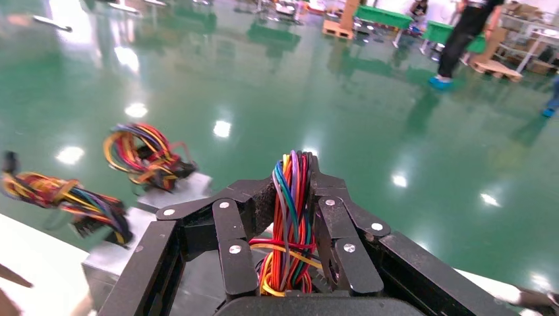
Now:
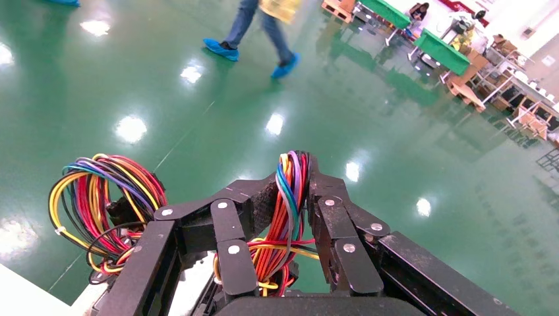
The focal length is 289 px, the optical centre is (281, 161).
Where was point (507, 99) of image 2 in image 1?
[546, 60]
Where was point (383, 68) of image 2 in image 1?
[400, 69]
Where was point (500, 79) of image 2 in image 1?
[529, 43]
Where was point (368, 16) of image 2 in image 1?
[370, 27]
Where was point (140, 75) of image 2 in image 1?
[179, 133]
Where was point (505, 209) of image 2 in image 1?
out of view
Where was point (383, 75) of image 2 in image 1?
[401, 76]
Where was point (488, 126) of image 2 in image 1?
[535, 93]
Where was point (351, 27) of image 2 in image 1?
[356, 42]
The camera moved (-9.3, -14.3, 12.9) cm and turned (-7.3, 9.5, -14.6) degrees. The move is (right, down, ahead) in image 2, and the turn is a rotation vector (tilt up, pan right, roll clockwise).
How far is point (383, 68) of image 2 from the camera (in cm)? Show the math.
In image 1: (400, 69)
Lens distortion: small
With the camera's turn undone = (400, 69) rotated by (7.3, -9.5, 14.6) degrees = (374, 61)
Disparity in x = 374 - 383 = -9 px, too small to triangulate
Depth ≈ 387.3 cm
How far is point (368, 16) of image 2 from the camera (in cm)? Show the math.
In image 1: (370, 27)
Lens distortion: small
With the camera's turn undone = (370, 27) rotated by (7.3, -9.5, 14.6) degrees = (360, 9)
Disparity in x = 360 - 368 = -8 px, too small to triangulate
Depth ≈ 503.0 cm
